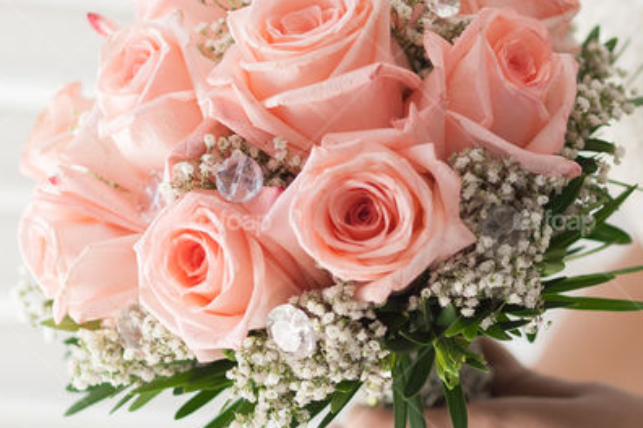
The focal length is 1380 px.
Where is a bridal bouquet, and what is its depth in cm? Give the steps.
Location: (325, 185)
Opposite edges: (26, 289), (637, 101)
Size in the image = sqrt((637 - 26)**2 + (289 - 101)**2) = 639 px
True size ~ 22.3 cm
Distance from the camera = focal length * true size / size in the image = 1380 * 22.3 / 639 = 48.2 cm
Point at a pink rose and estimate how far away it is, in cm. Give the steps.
Location: (309, 60)
Opposite edges: (211, 115), (388, 13)
Size in the image = sqrt((388 - 211)**2 + (115 - 13)**2) = 204 px
True size ~ 6.9 cm
Distance from the camera = focal length * true size / size in the image = 1380 * 6.9 / 204 = 46.7 cm
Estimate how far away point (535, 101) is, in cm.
47.4
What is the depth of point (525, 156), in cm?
46.9
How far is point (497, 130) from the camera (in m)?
0.481
